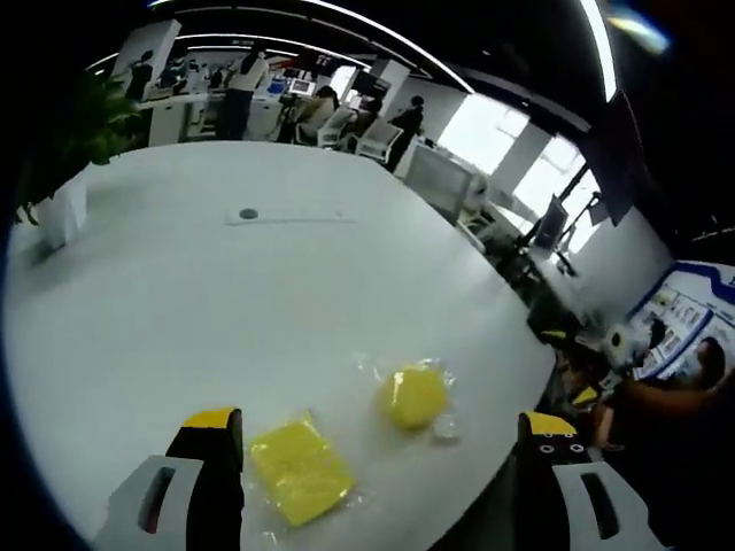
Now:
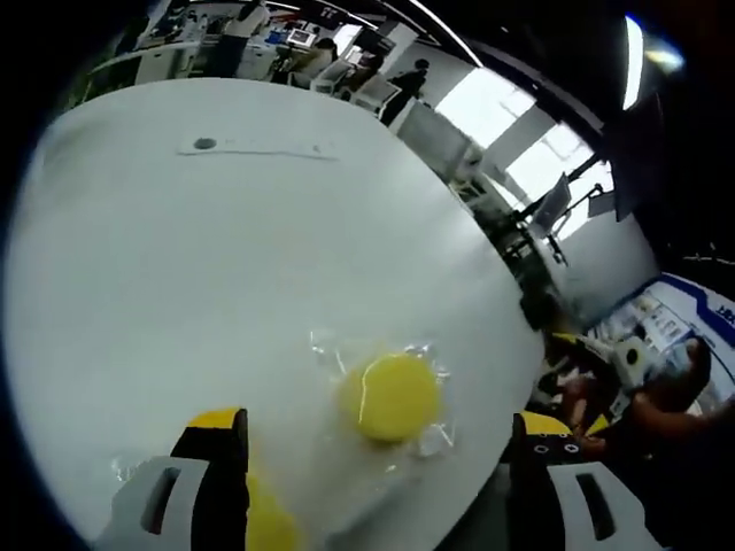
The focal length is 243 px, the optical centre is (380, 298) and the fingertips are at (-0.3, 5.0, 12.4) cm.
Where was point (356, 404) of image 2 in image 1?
[389, 396]
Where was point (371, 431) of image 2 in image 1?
[400, 415]
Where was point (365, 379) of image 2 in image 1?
[394, 379]
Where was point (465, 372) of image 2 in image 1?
[475, 385]
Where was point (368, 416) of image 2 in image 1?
[398, 404]
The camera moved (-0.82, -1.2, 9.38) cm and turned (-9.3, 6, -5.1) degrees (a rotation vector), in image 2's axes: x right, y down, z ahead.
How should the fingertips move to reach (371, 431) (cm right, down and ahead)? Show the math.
In image 1: (400, 415)
Lens distortion: large, but it has little effect on this depth
Without the rotation = (400, 415) rotated by (9.3, -6, 5.1) degrees = (366, 370)
Disparity in y = 370 - 431 = -61 px
Pixels from centre = 370 - 298 = 72 px
Depth = (focal length * move down - pixels from centre * move ahead) / disparity = (243 * (-1.2) - 72 * 9.38) / (-61) = (-291.6 - 675.36) / (-61) = -966.96 / (-61) = 15.9 cm
Right of the camera: about -0.7 cm
Down from the camera: about 9.7 cm
Offset = (right, down, depth) - fingertips = (-0.7, 9.7, 15.9) - (-0.3, 5.0, 12.4) = (-0.4, 4.7, 3.5) cm
Would the fingertips close on that exact spot? no
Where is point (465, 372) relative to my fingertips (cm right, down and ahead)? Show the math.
In image 1: (475, 385)
Lens distortion: too large to triangulate
Estimated depth: about 30.4 cm
Right of the camera: about 11.5 cm
Down from the camera: about 10.0 cm
Offset = (right, down, depth) - fingertips = (11.5, 10.0, 30.4) - (-0.3, 5.0, 12.4) = (11.8, 5.0, 18.0) cm
Would the fingertips close on that exact spot? no
